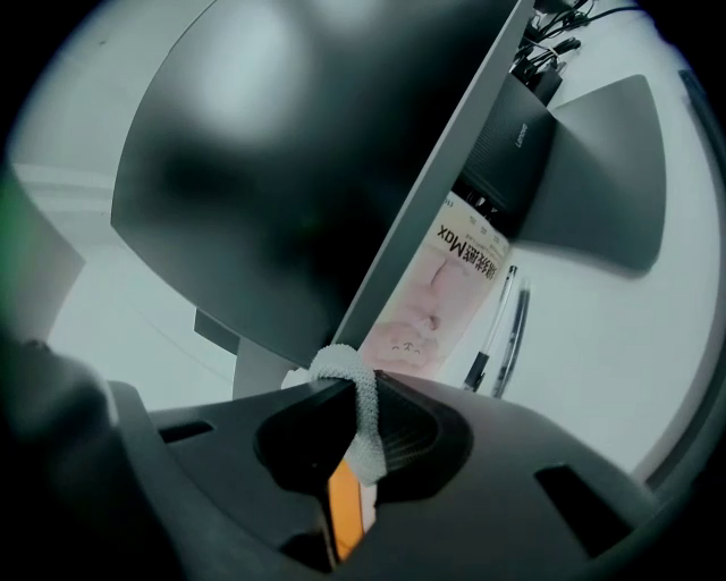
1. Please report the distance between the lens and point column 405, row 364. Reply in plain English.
The z-distance from the camera to point column 405, row 364 is 15.4 centimeters.
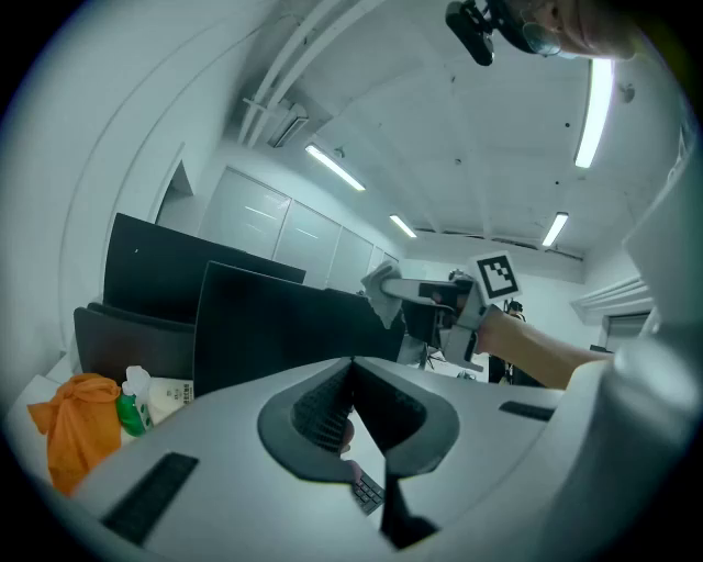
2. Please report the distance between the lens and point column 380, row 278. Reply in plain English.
The z-distance from the camera to point column 380, row 278 is 24.2 centimeters.
